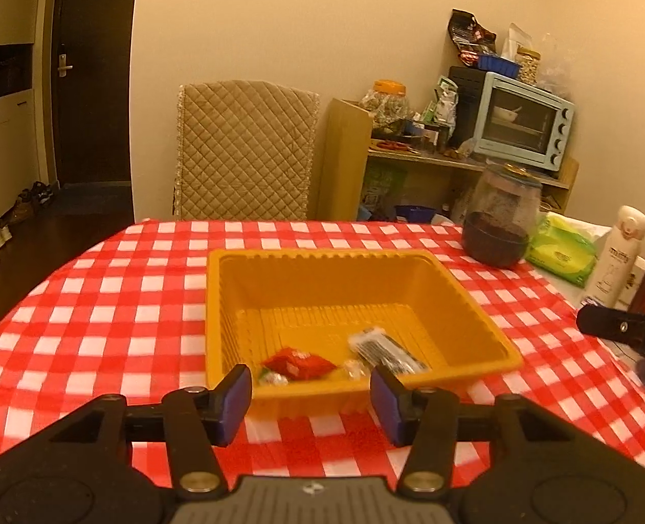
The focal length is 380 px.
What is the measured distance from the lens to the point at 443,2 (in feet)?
3.96

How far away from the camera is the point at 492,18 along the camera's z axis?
4.128 feet

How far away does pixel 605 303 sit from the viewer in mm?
528

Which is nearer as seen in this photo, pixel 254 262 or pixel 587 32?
pixel 254 262

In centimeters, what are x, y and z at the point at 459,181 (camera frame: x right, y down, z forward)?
(56.4, -33.4, 148.1)

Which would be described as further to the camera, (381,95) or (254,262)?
(381,95)

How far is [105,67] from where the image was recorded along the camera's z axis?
7.492ft

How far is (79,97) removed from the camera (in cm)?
234.5

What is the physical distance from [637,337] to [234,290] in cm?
38.2

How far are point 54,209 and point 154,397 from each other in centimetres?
273.1

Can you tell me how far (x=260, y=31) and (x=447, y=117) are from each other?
28.94 inches

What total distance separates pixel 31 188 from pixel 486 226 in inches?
121.23

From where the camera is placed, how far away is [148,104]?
118.8 cm

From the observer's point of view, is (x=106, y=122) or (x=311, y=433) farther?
(x=106, y=122)

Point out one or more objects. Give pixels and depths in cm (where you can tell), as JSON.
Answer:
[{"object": "dark glass jar", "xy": [499, 222]}, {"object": "orange tray", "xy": [230, 314]}, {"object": "red packet", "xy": [297, 363], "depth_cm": 32.8}, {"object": "small green-and-silver wrapped sweet", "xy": [270, 377]}, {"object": "white bottle", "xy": [618, 255], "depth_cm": 49.6}, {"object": "green tissue pack", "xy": [561, 248], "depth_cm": 63.0}]

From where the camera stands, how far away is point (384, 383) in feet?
0.38

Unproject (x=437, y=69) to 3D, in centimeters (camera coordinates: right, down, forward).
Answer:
(46.1, -77.3, 134.0)

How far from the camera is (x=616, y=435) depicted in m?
0.31
